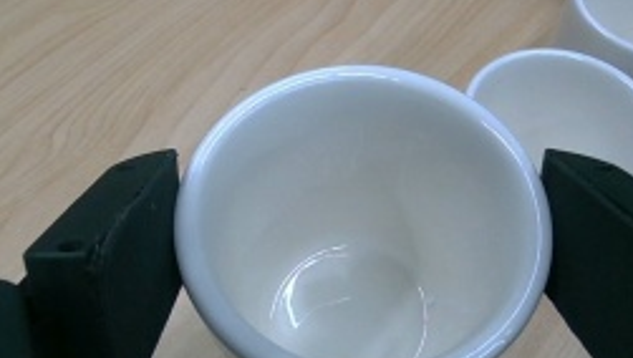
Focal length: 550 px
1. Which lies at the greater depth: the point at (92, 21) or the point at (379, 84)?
point at (92, 21)
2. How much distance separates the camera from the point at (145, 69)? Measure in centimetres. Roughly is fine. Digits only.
29
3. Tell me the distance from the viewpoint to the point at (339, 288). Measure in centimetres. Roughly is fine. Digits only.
14
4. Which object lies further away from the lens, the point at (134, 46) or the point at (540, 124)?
point at (134, 46)
